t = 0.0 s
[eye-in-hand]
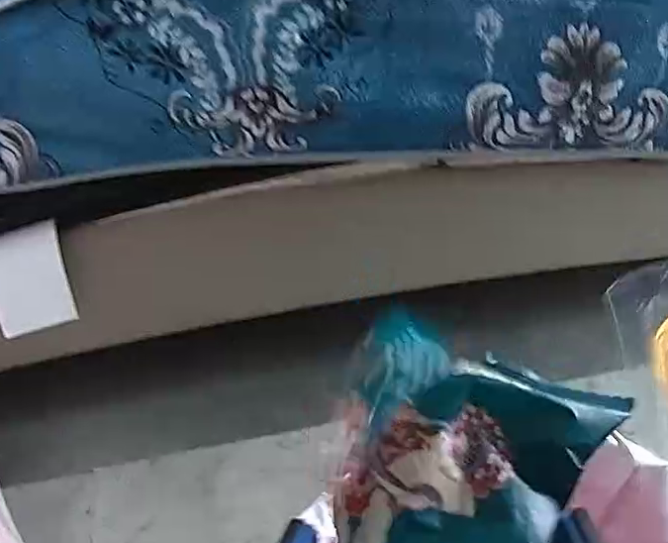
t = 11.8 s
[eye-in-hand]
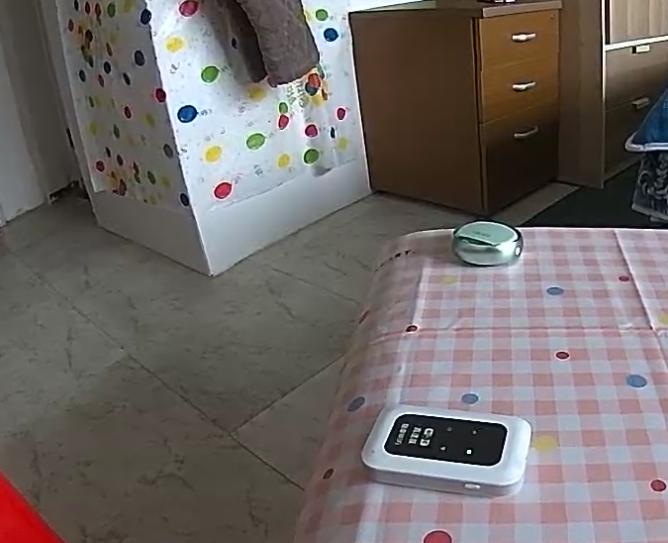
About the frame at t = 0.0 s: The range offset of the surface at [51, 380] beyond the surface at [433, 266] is 4.5 inches.
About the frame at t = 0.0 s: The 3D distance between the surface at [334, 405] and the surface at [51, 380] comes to 15.7 inches.
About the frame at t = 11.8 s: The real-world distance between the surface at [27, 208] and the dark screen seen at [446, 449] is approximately 117.5 inches.
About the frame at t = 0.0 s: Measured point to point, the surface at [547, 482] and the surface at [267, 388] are 25.9 inches apart.
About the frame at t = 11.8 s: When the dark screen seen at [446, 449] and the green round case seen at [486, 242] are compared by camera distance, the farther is the green round case.
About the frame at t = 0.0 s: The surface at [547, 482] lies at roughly 4.0 inches from the camera.
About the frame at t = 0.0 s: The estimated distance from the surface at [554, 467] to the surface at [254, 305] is 21.6 inches.
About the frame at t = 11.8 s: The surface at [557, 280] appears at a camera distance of 20.5 inches.
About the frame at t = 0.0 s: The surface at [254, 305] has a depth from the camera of 25.0 inches.
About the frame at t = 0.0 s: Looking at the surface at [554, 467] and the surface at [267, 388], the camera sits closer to the surface at [554, 467].
